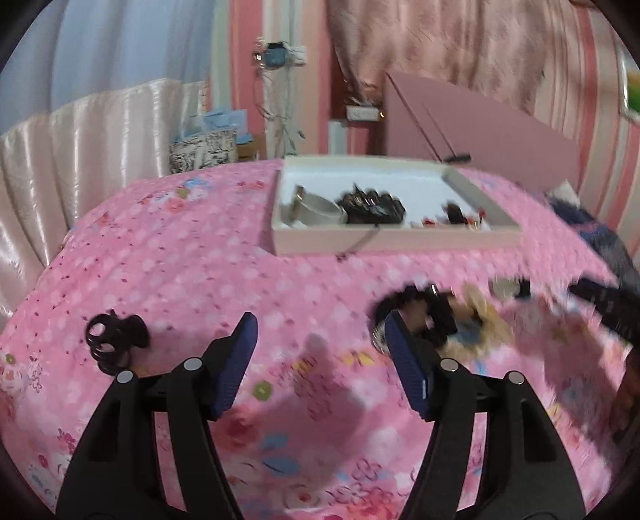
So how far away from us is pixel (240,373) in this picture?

8.7 centimetres

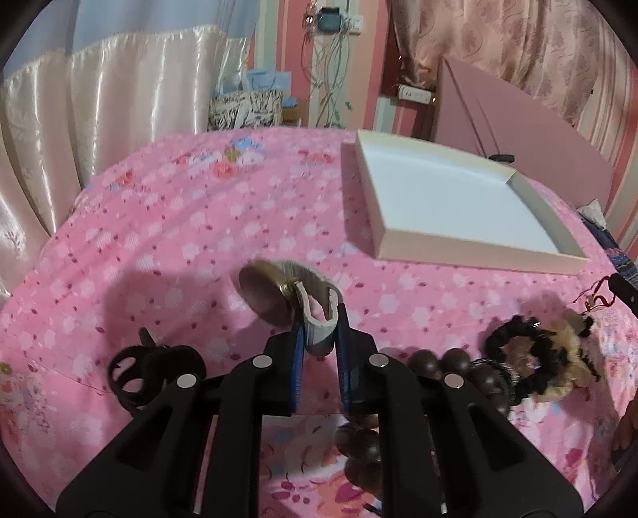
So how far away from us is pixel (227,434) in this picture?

4.4 centimetres

